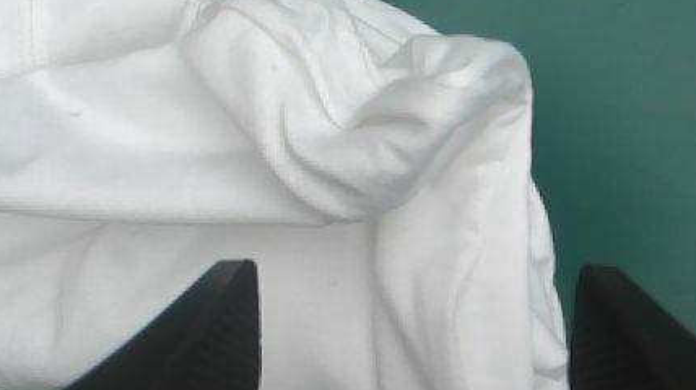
Report the depth value at the shirt at (132,129). I need it in cm.
~20.2 centimeters

Can you confirm the shirt at (132,129) lies to the right of the end effector?
no

